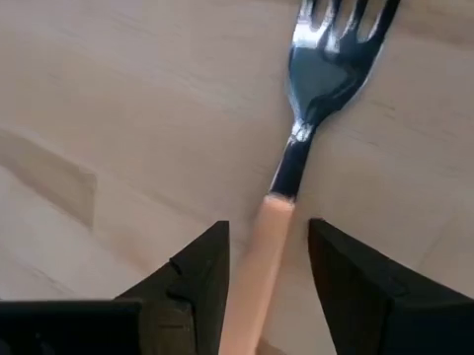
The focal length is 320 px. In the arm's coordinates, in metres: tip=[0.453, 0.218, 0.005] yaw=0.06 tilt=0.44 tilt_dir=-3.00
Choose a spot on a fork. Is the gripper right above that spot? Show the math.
Fork: pixel (291, 157)
Going straight down, the gripper lands at: (277, 227)
Offset right in the image ≈ 0.002 m
Offset up in the image ≈ 0.025 m
Image right, in the arm's axes = (cos(yaw), sin(yaw)) = (cos(0.06), sin(0.06)) = (0.998, 0.060)
Image up, in the arm's axes = (-sin(yaw), cos(yaw)) = (-0.060, 0.998)
Move = offset right × image right + offset up × image up = 0.002 × (0.998, 0.060) + 0.025 × (-0.060, 0.998) = (0.000, 0.025) m
Goal = tip + move = (0.453, 0.218) + (0.000, 0.025) = (0.453, 0.243) m
Distance to move = √(0.000² + 0.025²) = 0.025 m
Lined up (within 0.02 m)? 0.025 ≥ 0.02, so no
